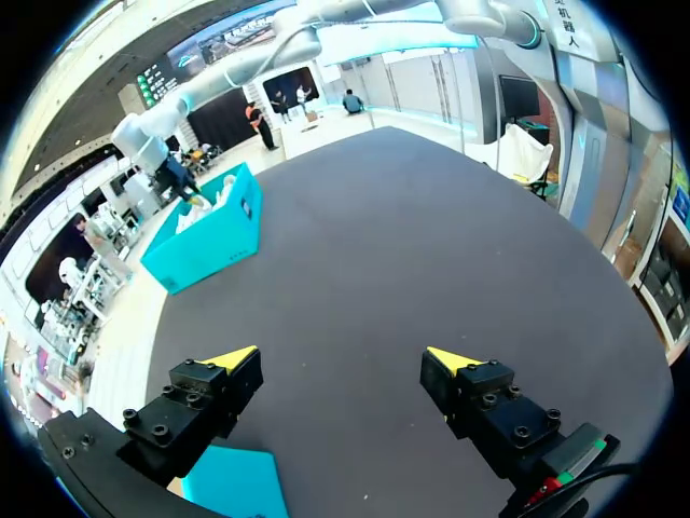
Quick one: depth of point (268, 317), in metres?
0.358 m
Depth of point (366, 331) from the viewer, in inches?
11.6 in
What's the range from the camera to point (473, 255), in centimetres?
32.5 cm
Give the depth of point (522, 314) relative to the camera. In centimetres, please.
23.2 cm
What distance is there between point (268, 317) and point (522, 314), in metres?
0.386 m
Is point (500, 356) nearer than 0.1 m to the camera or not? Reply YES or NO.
NO
